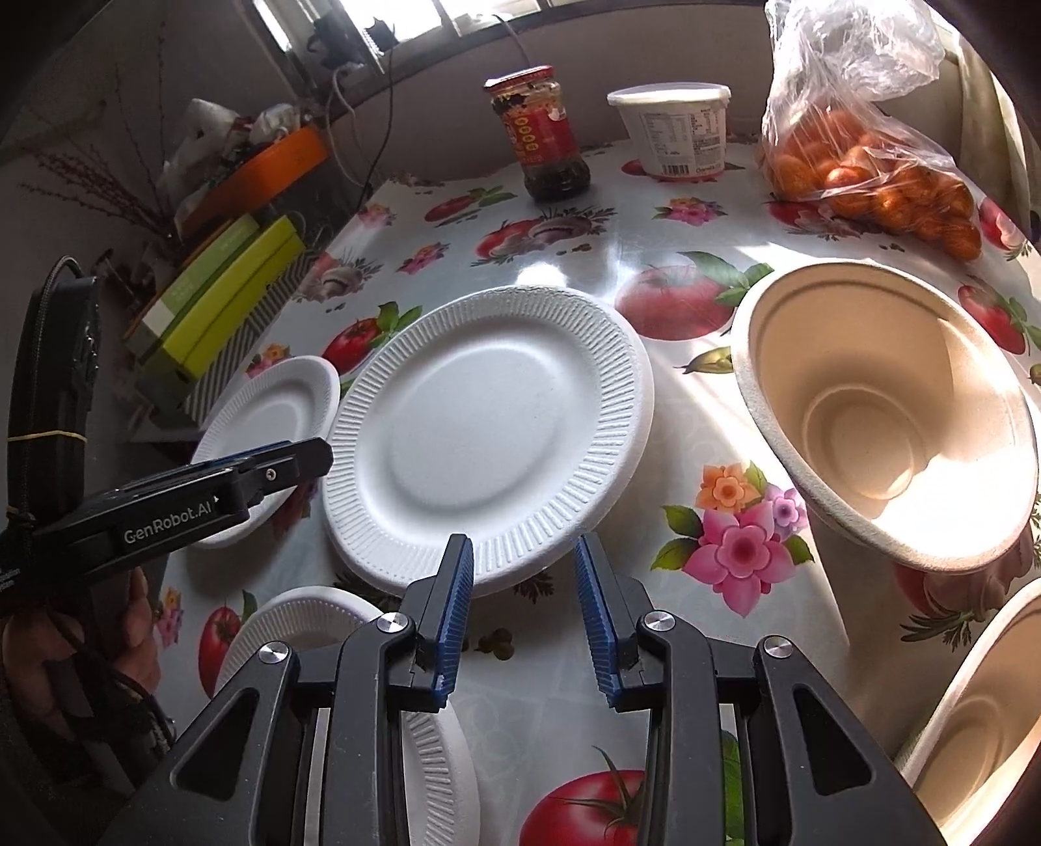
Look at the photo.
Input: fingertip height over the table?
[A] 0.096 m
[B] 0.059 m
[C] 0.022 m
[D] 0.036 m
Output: [C]
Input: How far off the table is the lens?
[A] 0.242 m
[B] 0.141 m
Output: [B]
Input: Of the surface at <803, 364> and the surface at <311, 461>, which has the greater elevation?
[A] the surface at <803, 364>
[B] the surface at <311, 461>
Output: [B]
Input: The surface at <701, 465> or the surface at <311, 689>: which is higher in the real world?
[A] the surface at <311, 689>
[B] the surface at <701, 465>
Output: [A]
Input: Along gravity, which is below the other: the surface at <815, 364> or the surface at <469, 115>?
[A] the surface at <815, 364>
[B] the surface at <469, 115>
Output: [A]
